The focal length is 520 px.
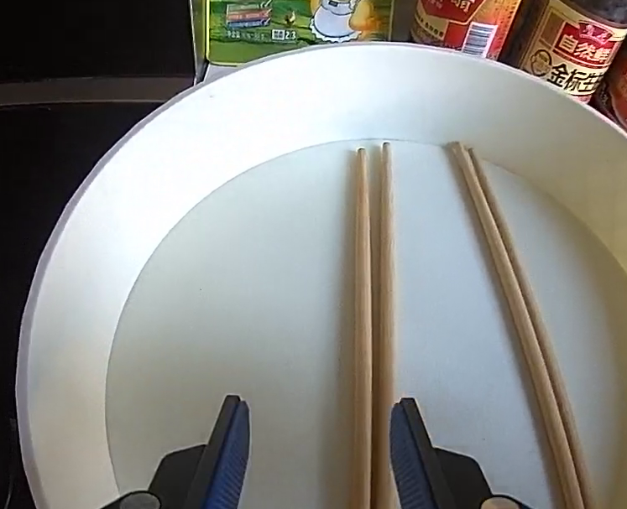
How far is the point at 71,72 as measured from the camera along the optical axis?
0.302 m

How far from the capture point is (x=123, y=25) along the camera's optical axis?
0.904ft

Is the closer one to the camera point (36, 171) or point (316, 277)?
point (316, 277)

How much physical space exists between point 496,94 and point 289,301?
5.75 inches

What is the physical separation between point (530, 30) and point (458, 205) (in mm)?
142

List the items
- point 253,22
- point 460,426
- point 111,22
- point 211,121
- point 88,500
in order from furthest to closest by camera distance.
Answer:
point 253,22 → point 111,22 → point 211,121 → point 460,426 → point 88,500

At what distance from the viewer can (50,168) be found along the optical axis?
278mm

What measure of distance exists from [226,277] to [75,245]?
70mm

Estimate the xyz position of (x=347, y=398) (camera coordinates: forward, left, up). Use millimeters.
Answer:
(194, -13, -56)

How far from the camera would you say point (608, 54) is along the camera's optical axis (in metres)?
0.270

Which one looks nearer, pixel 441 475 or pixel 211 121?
pixel 441 475

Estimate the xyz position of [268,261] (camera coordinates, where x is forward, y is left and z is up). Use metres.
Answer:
(0.225, 0.020, -0.003)

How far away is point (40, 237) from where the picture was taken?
9.93 inches

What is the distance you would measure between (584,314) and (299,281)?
13.9 cm

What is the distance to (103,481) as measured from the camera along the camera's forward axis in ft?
0.518

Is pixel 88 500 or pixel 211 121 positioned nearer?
pixel 88 500

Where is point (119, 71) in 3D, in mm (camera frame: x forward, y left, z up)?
(304, 126, 120)

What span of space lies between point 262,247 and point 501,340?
0.114 m

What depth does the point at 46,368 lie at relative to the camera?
0.143 m

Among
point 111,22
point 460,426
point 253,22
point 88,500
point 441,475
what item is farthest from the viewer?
point 253,22

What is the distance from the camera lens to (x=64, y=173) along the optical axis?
0.910 ft

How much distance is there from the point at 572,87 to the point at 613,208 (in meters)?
0.103

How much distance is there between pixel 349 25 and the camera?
316 mm
